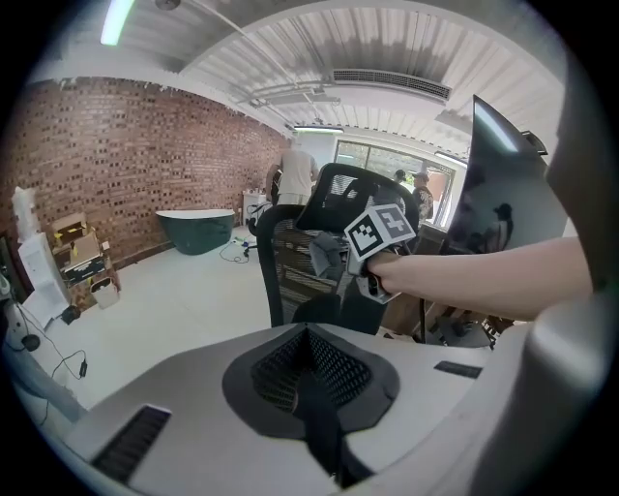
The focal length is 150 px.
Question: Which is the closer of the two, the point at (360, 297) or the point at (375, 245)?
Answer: the point at (375, 245)

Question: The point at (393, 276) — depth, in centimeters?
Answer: about 22 cm

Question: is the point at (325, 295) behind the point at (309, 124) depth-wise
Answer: no

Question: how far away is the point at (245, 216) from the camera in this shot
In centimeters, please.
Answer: about 258 cm

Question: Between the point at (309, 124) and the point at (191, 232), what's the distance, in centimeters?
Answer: about 302 cm

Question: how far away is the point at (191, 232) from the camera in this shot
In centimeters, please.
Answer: about 141 cm

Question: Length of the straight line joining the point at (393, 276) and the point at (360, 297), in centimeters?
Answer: about 20 cm

